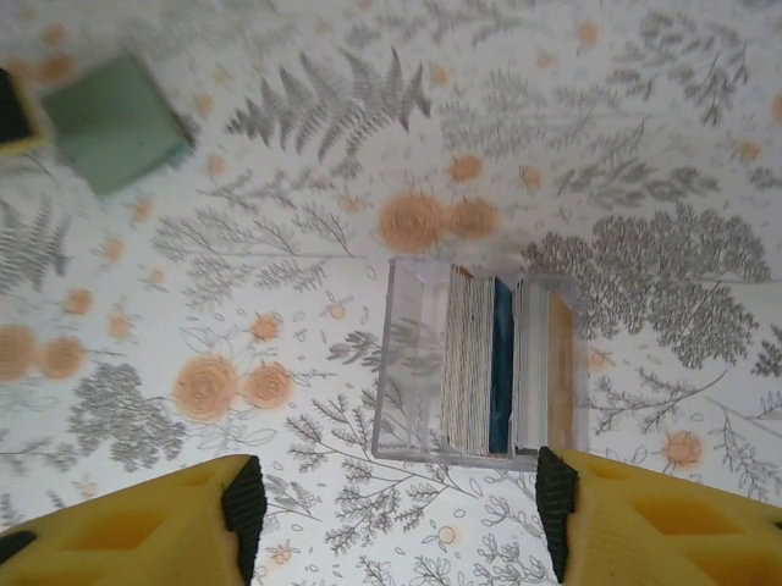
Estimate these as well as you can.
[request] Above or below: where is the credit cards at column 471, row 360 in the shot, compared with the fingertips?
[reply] In the shot, the credit cards at column 471, row 360 is above the fingertips.
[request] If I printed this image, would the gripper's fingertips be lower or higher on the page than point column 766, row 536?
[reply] The gripper's fingertips are higher in the image.
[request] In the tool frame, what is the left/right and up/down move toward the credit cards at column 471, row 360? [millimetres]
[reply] Move 36 mm to the right and 54 mm down.
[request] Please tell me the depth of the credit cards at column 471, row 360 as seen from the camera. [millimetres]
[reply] Its depth is about 228 mm.
